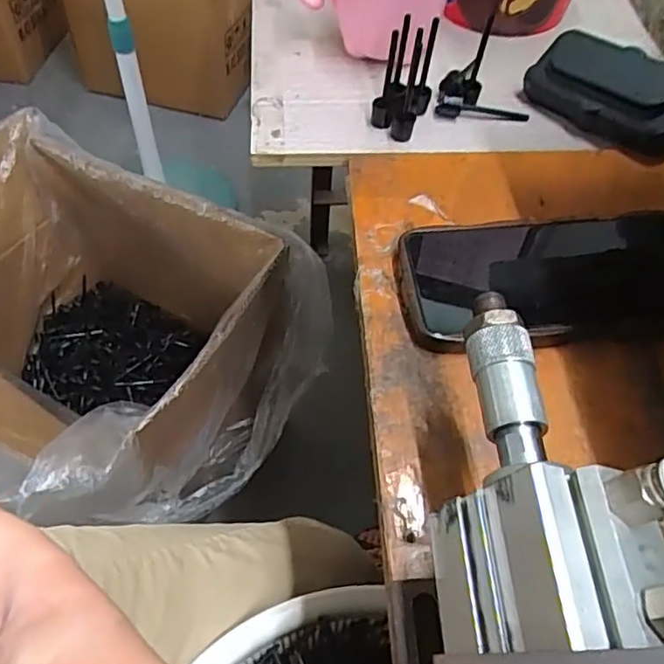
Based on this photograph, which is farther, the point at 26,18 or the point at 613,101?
the point at 26,18

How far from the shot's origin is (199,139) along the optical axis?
1.464 metres

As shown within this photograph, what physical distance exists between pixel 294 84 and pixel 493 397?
31.6 centimetres

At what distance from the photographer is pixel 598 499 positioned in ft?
0.592

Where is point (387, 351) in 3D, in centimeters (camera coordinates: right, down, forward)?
(2.8, 1.1, 32.0)

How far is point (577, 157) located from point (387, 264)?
15.8 cm

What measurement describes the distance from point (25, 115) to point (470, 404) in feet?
2.659

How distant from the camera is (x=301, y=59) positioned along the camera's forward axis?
1.541ft

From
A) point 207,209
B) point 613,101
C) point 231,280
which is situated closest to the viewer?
point 613,101

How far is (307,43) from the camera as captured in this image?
1.582 feet

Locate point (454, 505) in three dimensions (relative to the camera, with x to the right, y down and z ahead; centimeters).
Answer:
(4.1, 5.9, 20.7)

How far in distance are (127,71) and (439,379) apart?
101.7cm

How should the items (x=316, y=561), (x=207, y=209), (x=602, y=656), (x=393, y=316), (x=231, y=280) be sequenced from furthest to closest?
(x=231, y=280)
(x=207, y=209)
(x=316, y=561)
(x=393, y=316)
(x=602, y=656)

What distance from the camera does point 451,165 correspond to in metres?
0.408

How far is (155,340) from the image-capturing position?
39.78 inches

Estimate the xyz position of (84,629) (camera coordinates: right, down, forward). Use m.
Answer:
(-0.071, 0.085, 0.164)

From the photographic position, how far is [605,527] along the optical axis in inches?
6.92

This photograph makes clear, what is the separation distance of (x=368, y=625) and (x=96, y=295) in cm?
85.4

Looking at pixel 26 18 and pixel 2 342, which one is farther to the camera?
pixel 26 18

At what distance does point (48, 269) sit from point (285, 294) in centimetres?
48.5

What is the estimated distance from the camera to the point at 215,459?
776mm

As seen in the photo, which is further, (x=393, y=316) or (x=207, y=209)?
(x=207, y=209)

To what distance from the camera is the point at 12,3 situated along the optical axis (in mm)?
1445
